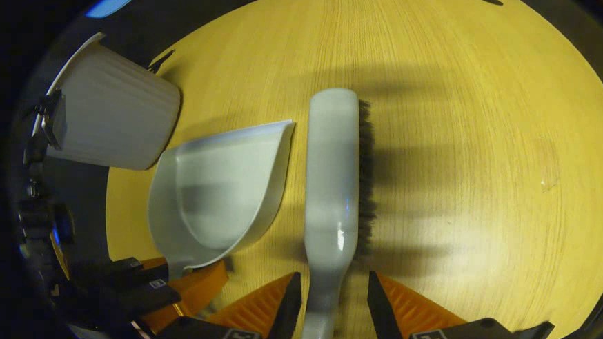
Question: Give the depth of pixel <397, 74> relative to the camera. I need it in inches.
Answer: about 7.1 in

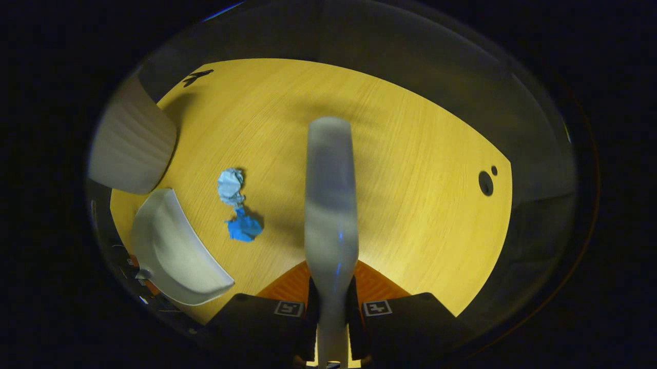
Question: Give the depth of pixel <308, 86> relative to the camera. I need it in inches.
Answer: about 9.5 in

